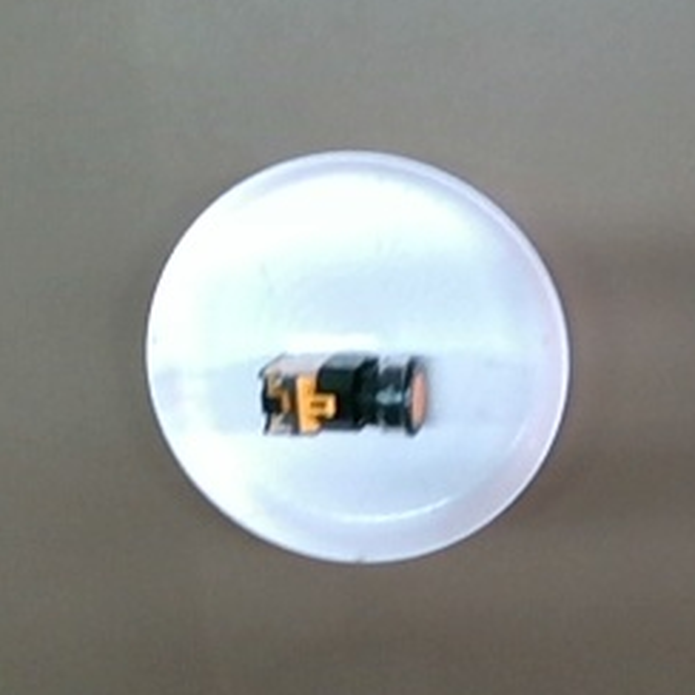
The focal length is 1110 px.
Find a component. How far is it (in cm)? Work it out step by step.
Location: (311, 394)
Edges: (263, 394), (428, 394)
Size in the image = 428 − 263 = 165 px
True size ≈ 7.1 cm
Distance from the camera = focal length × true size / size in the image = 1110 × 7.1 / 165 = 47.8 cm
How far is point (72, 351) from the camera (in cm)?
50.0
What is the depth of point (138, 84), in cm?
46.3
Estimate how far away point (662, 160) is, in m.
0.475
